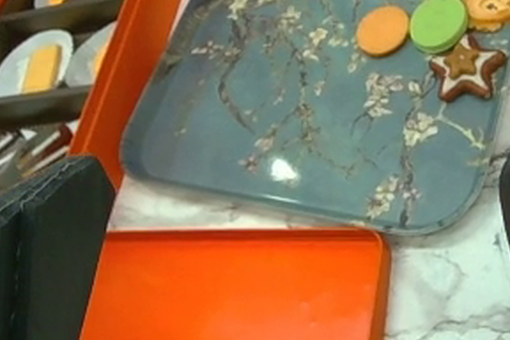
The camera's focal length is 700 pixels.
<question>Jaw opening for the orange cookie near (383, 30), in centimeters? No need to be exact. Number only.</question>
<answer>4</answer>
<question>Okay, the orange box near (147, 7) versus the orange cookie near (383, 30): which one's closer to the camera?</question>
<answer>orange cookie</answer>
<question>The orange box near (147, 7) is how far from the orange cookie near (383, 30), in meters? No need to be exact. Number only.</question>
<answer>0.22</answer>
